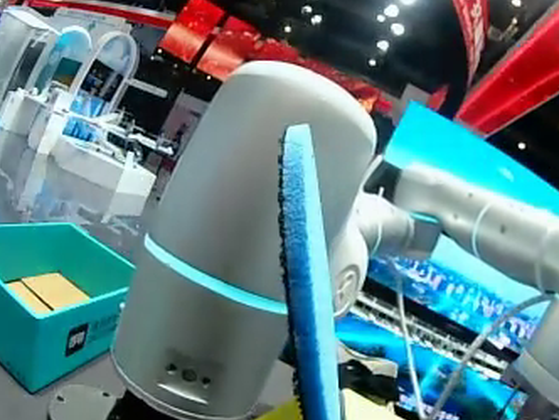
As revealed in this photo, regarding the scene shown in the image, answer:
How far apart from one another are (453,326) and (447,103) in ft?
15.869

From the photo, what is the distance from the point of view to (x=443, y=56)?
213.87 inches

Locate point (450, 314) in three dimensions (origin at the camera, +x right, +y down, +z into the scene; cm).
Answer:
(111.5, 67.5, 207.9)

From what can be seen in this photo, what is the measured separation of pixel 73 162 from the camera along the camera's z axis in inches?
185.85

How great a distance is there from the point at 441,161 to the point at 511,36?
12.272 feet

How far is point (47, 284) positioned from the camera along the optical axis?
2.342 ft

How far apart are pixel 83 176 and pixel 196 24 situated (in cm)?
419.7

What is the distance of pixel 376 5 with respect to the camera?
17.021 feet

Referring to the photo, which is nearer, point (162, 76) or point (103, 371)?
point (103, 371)

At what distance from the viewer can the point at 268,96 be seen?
156mm

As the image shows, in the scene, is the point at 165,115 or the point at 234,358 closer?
the point at 234,358

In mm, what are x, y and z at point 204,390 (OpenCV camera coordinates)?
(-39, 84, 154)

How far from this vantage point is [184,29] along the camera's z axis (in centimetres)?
690.2

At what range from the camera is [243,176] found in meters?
0.154

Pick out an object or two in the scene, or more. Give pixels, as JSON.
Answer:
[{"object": "insole", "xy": [314, 365]}]

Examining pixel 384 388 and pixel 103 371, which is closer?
pixel 103 371

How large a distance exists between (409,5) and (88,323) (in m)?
5.954

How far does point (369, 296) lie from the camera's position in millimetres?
2278
